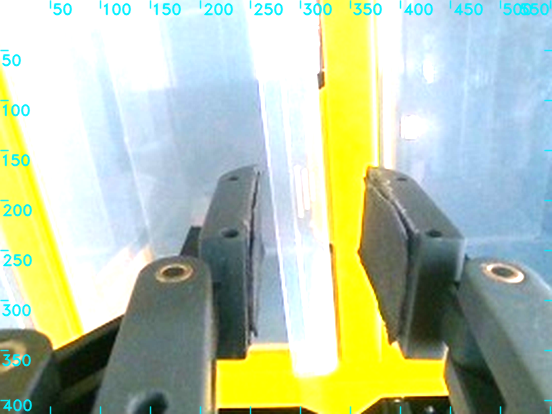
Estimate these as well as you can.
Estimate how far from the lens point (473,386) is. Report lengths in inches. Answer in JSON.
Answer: {"value_in": 2.7}
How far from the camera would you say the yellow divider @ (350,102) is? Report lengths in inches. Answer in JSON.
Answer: {"value_in": 4.1}
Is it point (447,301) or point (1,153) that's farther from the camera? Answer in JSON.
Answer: {"value": "point (1,153)"}
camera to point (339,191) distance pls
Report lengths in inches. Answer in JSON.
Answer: {"value_in": 4.5}
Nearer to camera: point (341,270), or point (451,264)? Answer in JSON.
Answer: {"value": "point (451,264)"}
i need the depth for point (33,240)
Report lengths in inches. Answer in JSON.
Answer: {"value_in": 5.0}
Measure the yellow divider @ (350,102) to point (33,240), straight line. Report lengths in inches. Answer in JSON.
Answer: {"value_in": 3.8}
